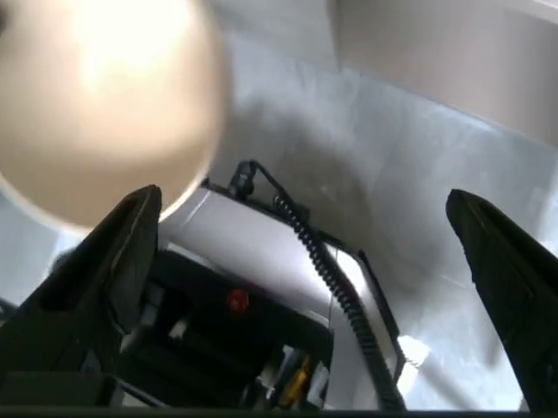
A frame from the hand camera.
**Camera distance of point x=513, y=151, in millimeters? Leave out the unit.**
598

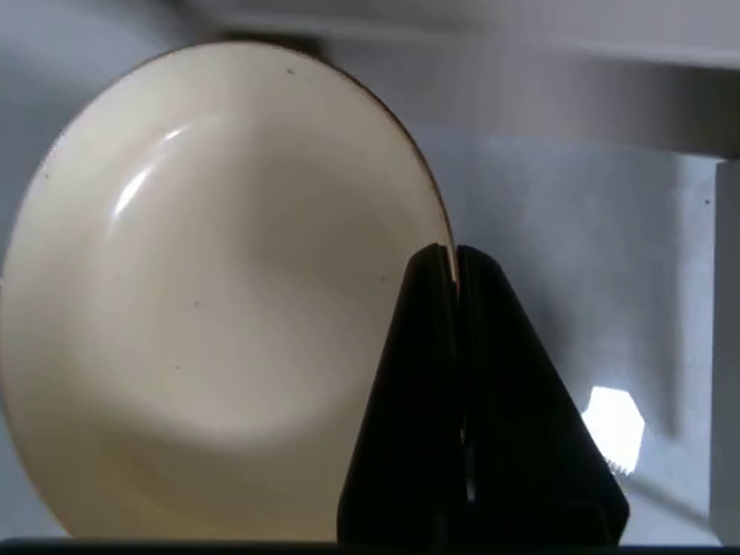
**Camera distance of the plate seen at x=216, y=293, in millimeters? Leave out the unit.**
164

